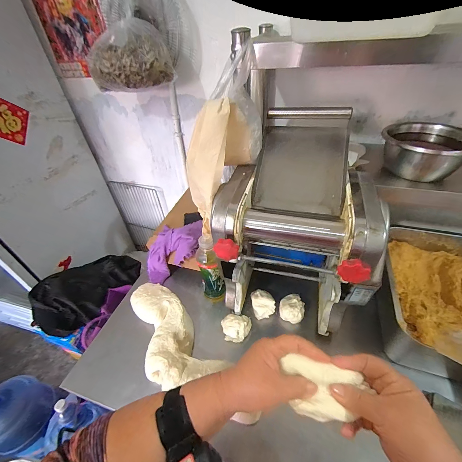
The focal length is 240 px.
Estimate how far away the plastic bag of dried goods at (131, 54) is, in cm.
68.9
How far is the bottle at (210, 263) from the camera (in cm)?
62.7
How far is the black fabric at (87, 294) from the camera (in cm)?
95.8
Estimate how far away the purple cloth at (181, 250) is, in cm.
77.3
